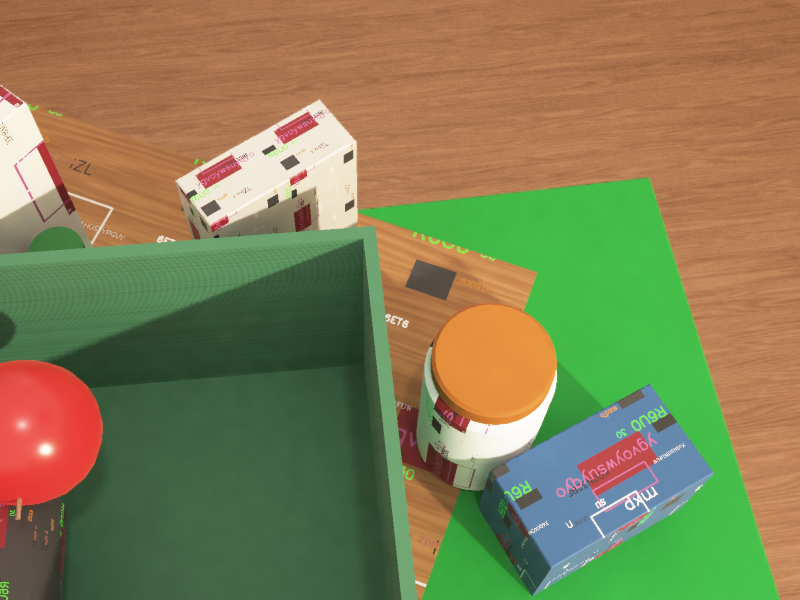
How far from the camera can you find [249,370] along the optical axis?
69.1cm

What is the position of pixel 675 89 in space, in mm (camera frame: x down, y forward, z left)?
(-406, 2003, -531)

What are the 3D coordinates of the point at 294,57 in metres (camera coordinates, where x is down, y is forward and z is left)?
(-0.470, 2.013, 0.204)

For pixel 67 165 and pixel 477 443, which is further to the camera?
pixel 67 165

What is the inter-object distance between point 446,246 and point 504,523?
0.217 m

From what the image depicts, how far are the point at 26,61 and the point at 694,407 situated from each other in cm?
166.7

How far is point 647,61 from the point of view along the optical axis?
203.3cm

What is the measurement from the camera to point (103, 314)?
0.599m

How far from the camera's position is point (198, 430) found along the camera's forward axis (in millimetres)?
677

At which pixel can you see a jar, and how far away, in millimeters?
(483, 392), 559 millimeters

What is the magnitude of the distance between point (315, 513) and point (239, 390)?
99 millimetres

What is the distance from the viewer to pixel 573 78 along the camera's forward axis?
79.08 inches

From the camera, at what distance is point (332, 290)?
0.603 meters

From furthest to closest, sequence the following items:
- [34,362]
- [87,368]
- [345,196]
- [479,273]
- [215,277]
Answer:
[479,273]
[87,368]
[345,196]
[215,277]
[34,362]

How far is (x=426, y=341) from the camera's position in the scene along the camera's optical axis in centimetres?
71.5

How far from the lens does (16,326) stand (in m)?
0.600

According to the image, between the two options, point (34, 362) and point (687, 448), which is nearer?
point (34, 362)

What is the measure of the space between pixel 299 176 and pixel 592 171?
1.411m
